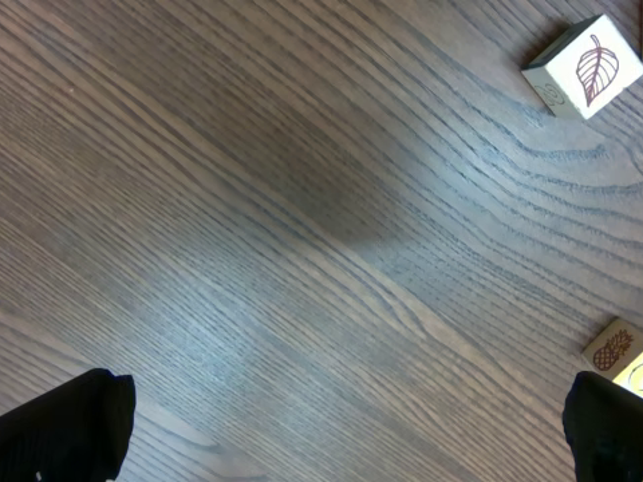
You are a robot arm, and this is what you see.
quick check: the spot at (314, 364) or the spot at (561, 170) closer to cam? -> It's the spot at (561, 170).
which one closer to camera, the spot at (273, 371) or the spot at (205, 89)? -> The spot at (205, 89), I think.
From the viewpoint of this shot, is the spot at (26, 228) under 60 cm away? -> yes
